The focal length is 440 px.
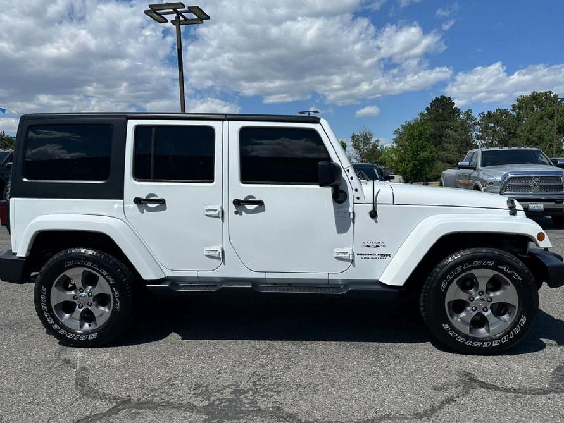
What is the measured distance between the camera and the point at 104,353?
3.62 m

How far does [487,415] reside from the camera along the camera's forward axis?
8.77 feet

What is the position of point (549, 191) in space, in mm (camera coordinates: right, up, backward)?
(5914, 448, -9680)

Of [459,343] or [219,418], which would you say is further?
[459,343]

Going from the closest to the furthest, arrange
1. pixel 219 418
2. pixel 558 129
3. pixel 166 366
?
1. pixel 219 418
2. pixel 166 366
3. pixel 558 129

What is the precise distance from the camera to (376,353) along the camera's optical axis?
140 inches

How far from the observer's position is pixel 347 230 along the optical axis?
140 inches

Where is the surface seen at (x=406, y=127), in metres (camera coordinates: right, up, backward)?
(18.40, 12.42, -64.81)

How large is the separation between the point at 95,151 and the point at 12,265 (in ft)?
3.98

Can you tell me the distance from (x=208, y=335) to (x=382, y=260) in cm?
168

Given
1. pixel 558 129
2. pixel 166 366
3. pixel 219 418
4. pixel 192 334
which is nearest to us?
pixel 219 418

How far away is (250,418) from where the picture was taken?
8.76 ft

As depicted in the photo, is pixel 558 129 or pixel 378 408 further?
pixel 558 129

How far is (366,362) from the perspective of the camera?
11.1 feet

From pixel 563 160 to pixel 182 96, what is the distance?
39.6 ft

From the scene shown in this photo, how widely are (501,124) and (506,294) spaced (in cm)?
7538

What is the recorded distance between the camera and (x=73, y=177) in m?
3.71

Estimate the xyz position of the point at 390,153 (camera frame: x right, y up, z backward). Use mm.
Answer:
(16913, 9002, -68611)

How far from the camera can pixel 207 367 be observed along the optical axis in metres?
3.33

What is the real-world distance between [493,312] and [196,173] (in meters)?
2.67

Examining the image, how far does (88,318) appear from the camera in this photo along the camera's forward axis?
3.79 metres

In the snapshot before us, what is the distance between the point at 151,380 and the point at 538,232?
3138mm

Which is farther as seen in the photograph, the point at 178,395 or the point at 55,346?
the point at 55,346
